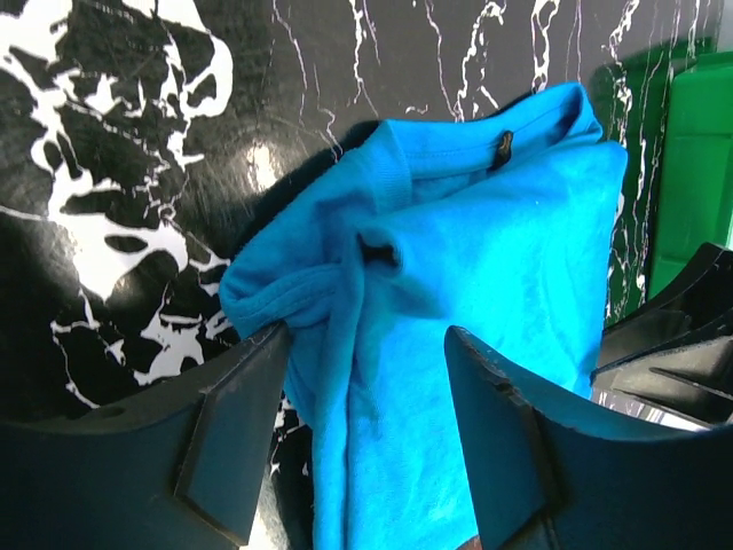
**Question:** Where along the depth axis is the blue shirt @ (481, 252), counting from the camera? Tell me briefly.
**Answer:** That's 16.9 cm.

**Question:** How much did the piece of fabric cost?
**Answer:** I can't tell what the fabric cost from a photo.

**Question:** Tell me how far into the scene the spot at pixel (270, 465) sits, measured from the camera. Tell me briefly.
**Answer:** It's roughly 16.5 cm from the lens.

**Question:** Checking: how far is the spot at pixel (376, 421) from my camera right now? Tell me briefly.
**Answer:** Estimated at 15.8 cm.

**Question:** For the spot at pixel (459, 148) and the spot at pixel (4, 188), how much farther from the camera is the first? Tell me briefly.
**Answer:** Looks like 9.1 cm.

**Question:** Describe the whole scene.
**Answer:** A crumpled bright blue piece of cloth lies on a glossy black surface with white marble-like veins. Dark gripper fingers reach in from the bottom, and another black mechanical part is at the right. Part of a green object shows in the upper right corner.

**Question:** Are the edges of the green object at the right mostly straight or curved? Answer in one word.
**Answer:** Straight

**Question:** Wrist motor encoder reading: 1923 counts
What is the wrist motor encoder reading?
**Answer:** 1923 counts

